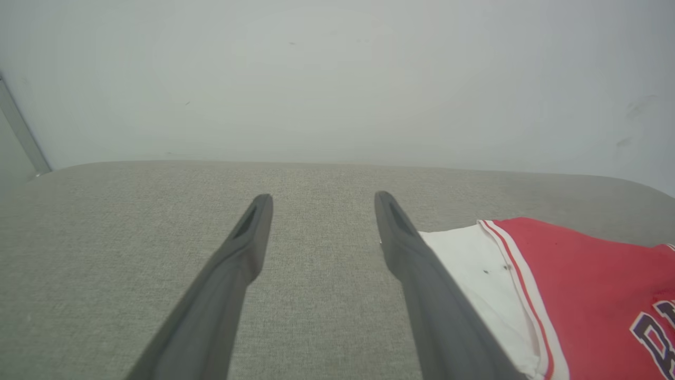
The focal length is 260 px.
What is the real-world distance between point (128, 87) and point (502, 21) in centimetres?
71.2

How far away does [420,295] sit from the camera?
0.065 meters

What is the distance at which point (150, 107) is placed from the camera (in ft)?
1.625

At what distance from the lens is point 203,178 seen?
345mm

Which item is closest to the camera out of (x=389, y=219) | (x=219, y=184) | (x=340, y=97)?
(x=389, y=219)

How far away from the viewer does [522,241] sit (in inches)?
9.89

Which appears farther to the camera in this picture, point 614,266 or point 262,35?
point 262,35

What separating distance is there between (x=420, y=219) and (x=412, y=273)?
234 mm

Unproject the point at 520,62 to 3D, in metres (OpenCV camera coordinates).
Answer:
(0.374, -0.242, 0.508)

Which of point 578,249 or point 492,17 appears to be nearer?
point 578,249

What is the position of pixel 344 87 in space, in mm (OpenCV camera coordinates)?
(17, -184, 506)

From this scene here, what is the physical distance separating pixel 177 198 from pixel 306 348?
0.744 ft

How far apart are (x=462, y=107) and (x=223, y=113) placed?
496 millimetres

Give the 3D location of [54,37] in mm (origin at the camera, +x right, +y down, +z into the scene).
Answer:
(-492, -252, 417)

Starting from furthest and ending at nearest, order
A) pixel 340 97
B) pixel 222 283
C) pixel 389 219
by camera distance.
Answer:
1. pixel 340 97
2. pixel 389 219
3. pixel 222 283

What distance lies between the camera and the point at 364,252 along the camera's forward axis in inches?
9.59

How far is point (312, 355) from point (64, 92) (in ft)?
2.137

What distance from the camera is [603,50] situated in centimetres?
50.8

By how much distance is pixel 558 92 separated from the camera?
1.793ft

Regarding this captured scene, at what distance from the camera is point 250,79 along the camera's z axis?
19.09 inches

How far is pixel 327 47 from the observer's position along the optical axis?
46.7 centimetres

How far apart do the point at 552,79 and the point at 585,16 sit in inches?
4.93

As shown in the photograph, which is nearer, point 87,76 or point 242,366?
point 242,366
